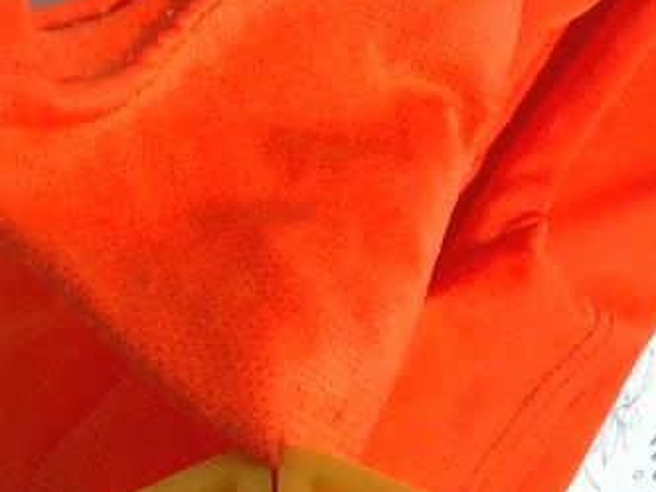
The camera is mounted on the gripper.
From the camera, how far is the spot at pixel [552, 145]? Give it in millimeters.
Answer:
272
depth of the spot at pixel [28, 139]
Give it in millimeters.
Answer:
100
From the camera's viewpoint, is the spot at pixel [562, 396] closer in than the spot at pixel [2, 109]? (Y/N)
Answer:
N.
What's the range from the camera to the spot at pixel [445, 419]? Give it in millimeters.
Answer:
251
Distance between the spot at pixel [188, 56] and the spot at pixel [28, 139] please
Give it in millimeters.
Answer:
37
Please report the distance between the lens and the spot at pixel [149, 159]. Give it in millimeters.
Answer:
113
